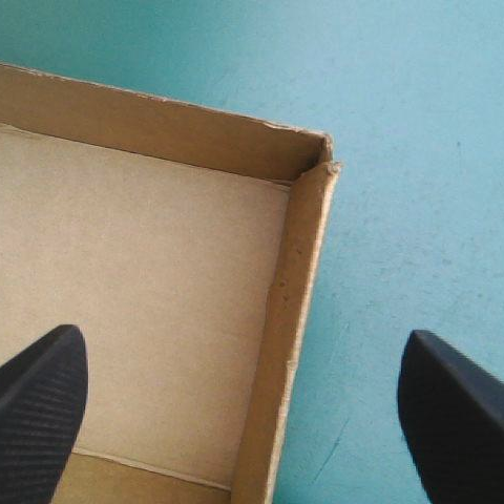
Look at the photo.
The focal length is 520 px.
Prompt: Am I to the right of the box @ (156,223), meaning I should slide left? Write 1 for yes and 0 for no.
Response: 1

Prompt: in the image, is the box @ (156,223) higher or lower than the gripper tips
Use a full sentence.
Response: The box @ (156,223) is higher in the image.

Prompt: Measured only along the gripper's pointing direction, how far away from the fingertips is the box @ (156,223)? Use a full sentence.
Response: Looking down the gripper's axis, the fingertips are behind the box @ (156,223) by 144 mm.

